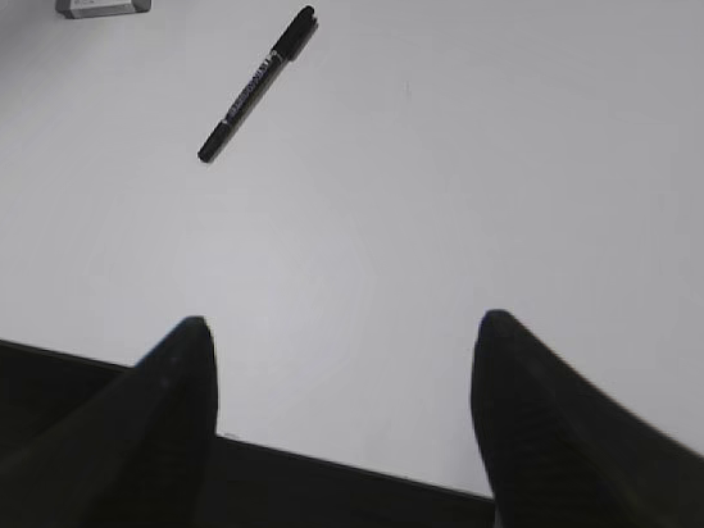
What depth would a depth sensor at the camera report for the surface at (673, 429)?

The surface at (673, 429) has a depth from the camera of 0.311 m.

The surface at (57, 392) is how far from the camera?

From the lens, the surface at (57, 392) is about 1.091 m away.

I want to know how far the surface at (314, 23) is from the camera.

The distance from the camera to the surface at (314, 23) comes out to 0.432 m.

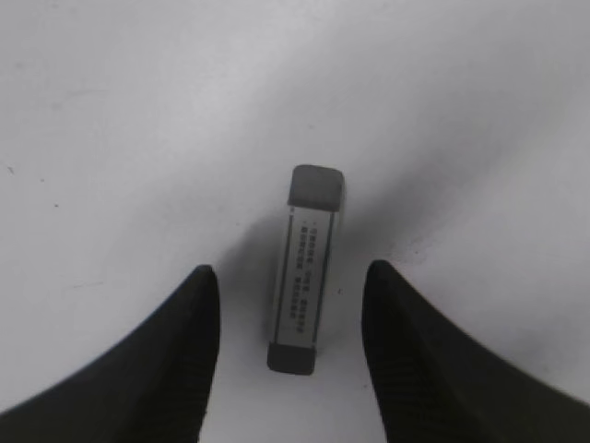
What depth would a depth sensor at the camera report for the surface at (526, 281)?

The surface at (526, 281) has a depth from the camera of 0.135 m.

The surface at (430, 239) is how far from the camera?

From the lens, the surface at (430, 239) is about 0.134 m away.

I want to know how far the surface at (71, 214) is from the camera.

The distance from the camera to the surface at (71, 214) comes out to 0.146 m.

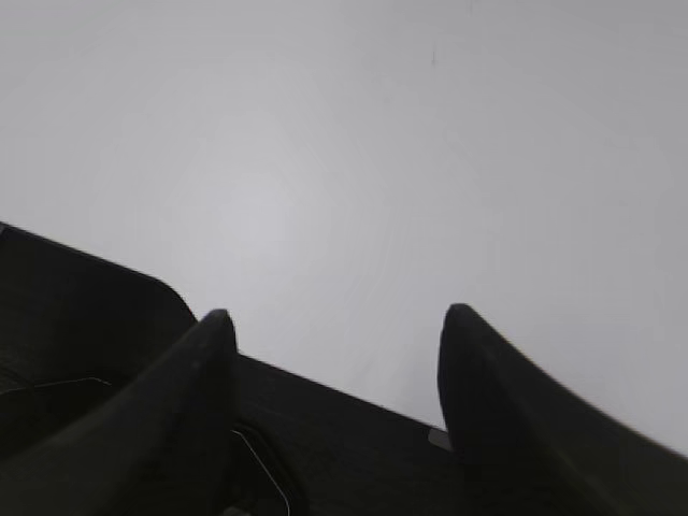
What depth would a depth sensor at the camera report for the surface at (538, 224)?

The surface at (538, 224) has a depth from the camera of 0.330 m.

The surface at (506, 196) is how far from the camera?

From the lens, the surface at (506, 196) is about 0.336 m away.

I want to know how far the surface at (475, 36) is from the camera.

The distance from the camera to the surface at (475, 36) comes out to 0.375 m.

